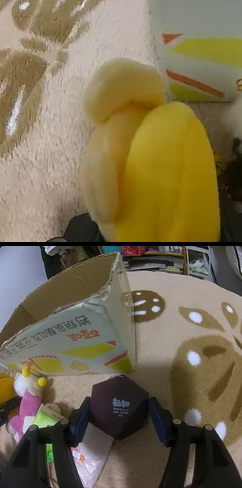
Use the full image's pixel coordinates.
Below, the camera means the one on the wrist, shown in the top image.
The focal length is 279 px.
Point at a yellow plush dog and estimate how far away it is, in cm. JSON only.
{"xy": [167, 204], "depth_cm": 7.2}
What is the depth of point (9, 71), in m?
0.199
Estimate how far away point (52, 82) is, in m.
0.177
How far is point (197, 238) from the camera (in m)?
0.076
